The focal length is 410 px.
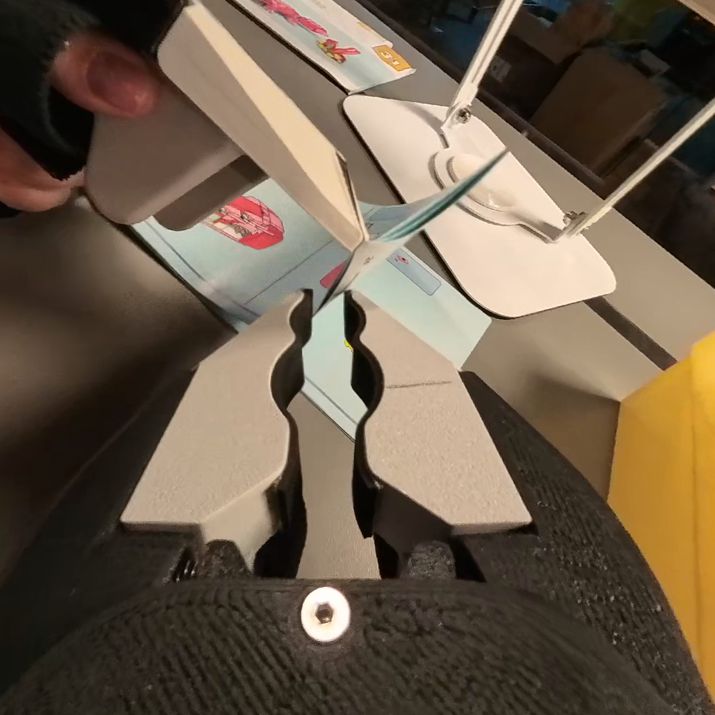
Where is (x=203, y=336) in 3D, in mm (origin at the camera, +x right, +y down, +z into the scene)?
(-67, -10, 172)

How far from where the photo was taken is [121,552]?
6.0 cm

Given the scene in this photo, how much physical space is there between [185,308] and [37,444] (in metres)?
0.073

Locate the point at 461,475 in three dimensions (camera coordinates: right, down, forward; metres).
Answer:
(0.018, 0.020, 0.075)

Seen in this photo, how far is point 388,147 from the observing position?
0.302 metres

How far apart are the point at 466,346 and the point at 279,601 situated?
19.6 cm

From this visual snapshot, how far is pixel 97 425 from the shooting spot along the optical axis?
0.458ft

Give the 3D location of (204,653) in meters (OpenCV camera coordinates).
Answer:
(-0.018, 0.034, 0.048)

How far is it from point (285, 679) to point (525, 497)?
0.045 meters

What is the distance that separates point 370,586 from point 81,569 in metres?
0.041

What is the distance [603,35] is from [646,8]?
1.075 metres

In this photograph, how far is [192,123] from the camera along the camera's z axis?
97 millimetres

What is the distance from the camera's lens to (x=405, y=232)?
126mm

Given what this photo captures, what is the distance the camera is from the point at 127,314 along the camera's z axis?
0.534 feet

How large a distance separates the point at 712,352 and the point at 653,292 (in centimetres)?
17.3

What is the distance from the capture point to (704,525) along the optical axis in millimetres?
156

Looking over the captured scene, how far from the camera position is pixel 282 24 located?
339mm

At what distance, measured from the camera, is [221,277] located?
18.8 cm
